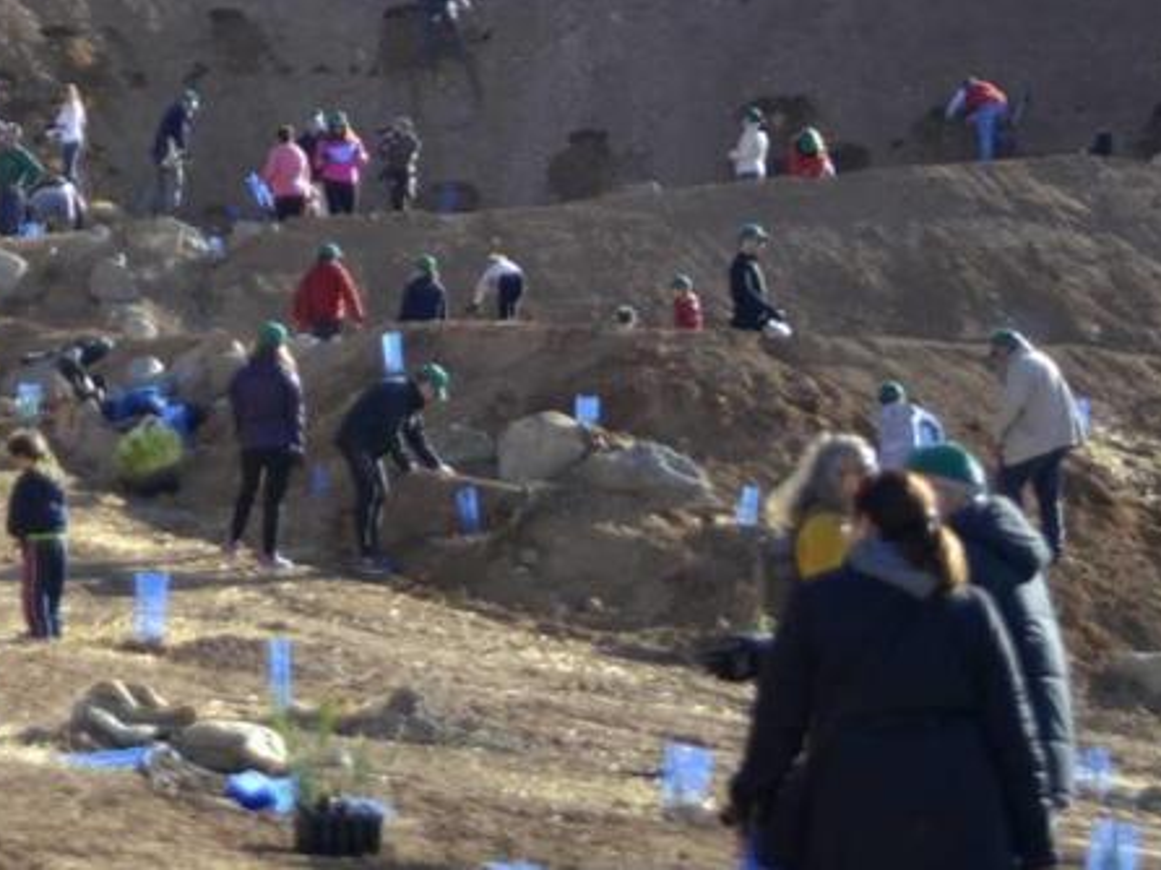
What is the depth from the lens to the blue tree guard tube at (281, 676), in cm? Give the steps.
Edges: (278, 636), (283, 707)
Physical size across the line of sight ≈ 26.9 cm
Apparent size = √((283 - 278)² + (707 - 636)²) = 71 px
Focal length ≈ 3850 px
Depth = focal length × physical size / apparent size = 3850 × 26.9 / 71 = 1458.7 cm
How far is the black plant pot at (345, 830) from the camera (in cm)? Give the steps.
Edges: (292, 824), (385, 827)
Physical size across the line of sight ≈ 27.7 cm
Apparent size = √((385 - 292)² + (827 - 824)²) = 93 px
Depth = focal length × physical size / apparent size = 3850 × 27.7 / 93 = 1146.7 cm
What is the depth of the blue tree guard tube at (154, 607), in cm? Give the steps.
Edges: (152, 570), (152, 645)
Physical size across the line of sight ≈ 35.5 cm
Apparent size = 645 - 570 = 75 px
Depth = focal length × physical size / apparent size = 3850 × 35.5 / 75 = 1822.3 cm
